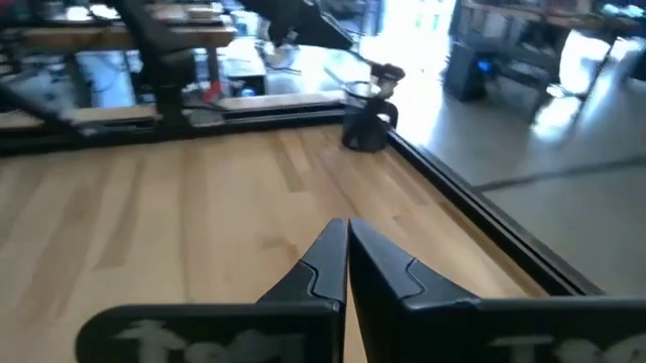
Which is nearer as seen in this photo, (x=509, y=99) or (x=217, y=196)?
(x=217, y=196)

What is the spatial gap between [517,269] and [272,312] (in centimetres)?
39.9

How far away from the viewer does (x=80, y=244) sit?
1.171 ft

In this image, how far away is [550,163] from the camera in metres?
2.25

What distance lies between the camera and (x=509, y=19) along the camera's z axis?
3331 millimetres

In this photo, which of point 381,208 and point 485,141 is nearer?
point 381,208

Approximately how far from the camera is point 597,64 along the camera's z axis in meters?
2.89

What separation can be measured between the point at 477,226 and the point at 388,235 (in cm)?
11.9

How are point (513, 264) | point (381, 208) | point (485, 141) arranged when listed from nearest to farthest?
point (513, 264) < point (381, 208) < point (485, 141)

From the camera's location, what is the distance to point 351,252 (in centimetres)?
9.1

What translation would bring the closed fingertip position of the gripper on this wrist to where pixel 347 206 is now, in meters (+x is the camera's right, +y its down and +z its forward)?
(0.025, 0.018, 0.328)

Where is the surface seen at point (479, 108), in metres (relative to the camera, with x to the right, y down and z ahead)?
(1.495, -0.661, 3.077)

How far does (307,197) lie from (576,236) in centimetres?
178.4

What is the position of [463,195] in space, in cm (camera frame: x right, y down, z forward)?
(19.2, 2.2, 44.1)

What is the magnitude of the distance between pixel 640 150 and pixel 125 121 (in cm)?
334.0

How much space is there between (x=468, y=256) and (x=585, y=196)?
211.3cm

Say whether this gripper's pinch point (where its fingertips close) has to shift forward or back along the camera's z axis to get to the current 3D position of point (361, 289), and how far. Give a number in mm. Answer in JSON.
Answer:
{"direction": "back", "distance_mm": 23}

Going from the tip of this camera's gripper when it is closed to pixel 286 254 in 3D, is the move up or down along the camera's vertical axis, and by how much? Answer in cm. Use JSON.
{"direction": "down", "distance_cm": 6.5}

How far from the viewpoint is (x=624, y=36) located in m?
2.69

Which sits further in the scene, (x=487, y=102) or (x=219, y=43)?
(x=487, y=102)

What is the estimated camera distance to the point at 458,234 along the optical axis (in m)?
0.40

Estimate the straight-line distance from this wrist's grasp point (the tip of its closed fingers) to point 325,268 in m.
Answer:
0.04

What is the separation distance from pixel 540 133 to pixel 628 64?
7.643 ft

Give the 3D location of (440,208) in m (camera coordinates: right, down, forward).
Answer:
(0.161, 0.040, 0.441)

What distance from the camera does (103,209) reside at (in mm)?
409

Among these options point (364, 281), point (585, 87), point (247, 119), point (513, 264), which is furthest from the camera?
point (585, 87)

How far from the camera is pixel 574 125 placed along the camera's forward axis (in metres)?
2.82
